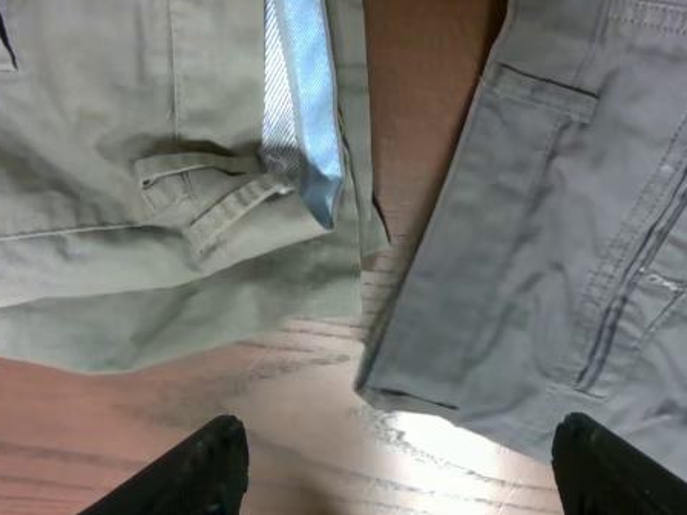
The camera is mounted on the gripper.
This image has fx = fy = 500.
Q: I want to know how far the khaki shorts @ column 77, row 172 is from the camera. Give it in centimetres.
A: Approximately 21.5 cm
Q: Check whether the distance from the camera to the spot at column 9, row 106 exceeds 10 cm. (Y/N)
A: Y
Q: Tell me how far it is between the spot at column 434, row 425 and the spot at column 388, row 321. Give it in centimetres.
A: Approximately 6.3 cm
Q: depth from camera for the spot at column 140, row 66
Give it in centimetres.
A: Approximately 20.2 cm
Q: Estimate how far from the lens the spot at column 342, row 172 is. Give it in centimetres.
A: Approximately 20.2 cm
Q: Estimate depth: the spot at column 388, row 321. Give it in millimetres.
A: Approximately 244 mm
